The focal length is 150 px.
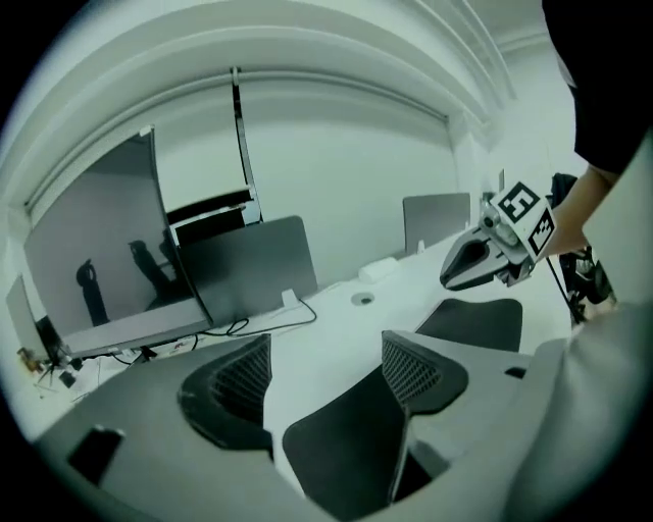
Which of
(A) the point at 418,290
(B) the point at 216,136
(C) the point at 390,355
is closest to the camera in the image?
(C) the point at 390,355

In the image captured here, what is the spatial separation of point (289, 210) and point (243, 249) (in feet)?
1.17

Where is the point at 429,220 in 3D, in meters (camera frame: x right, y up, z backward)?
(0.471, 0.183, -0.634)

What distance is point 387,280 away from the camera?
1.603 ft

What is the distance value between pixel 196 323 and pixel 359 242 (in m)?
0.76

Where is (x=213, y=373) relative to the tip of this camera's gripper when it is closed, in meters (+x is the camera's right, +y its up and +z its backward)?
(-0.050, 0.011, 0.068)

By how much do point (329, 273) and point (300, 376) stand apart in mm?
576

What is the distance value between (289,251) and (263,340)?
13.54 inches

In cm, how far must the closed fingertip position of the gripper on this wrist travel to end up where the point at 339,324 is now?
25.9

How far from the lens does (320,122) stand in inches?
23.94

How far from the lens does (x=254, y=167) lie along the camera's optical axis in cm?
55.8

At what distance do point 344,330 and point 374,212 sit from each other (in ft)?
2.29

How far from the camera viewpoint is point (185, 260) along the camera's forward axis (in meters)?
0.30

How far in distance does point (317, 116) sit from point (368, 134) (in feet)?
1.00

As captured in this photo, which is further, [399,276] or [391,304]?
[399,276]

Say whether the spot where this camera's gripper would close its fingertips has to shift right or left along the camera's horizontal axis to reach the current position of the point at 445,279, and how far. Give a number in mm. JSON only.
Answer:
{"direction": "right", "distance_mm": 180}

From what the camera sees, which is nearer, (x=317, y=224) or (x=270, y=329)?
(x=270, y=329)

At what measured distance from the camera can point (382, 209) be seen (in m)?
0.84

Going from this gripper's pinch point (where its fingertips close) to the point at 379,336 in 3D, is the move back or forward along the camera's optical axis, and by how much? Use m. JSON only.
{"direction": "forward", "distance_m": 0.178}

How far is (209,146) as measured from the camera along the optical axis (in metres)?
0.46

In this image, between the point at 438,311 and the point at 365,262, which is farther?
the point at 365,262

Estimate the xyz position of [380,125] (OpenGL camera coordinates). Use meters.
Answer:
(0.314, 0.810, -0.730)

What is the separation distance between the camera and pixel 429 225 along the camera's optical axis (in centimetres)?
64.1

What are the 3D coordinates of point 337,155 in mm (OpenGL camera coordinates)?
(46, 519, -678)

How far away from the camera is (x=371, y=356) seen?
24.9cm

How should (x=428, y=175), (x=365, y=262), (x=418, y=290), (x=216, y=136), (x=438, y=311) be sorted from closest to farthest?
(x=438, y=311) < (x=418, y=290) < (x=216, y=136) < (x=365, y=262) < (x=428, y=175)

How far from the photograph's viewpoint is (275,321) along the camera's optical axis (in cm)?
39.2
